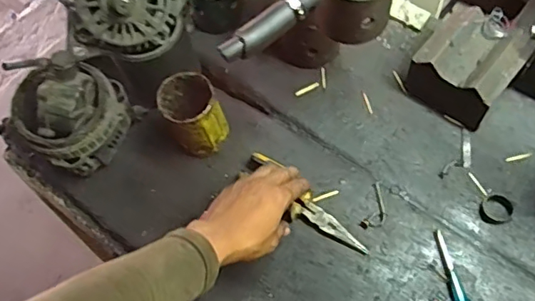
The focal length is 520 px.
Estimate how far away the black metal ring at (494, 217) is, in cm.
66.4
